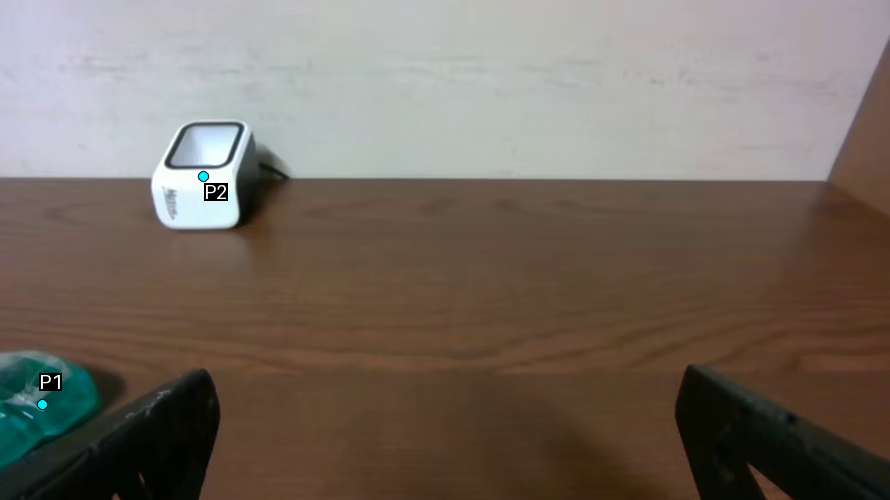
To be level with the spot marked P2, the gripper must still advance 37.3 centimetres.
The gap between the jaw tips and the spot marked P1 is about 27.6 centimetres.
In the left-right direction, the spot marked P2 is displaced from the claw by 24.4 centimetres to the left.
